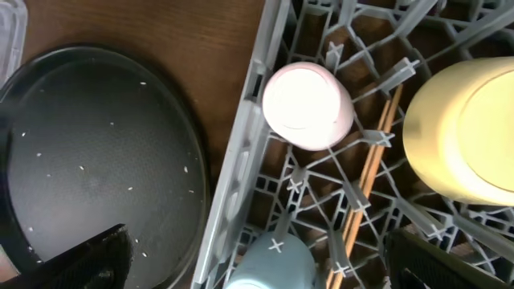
In your own frame, how far and which ways do you need to move to touch the pink cup? Round it.
Answer: Right: 4 centimetres; up: 2 centimetres; forward: 11 centimetres.
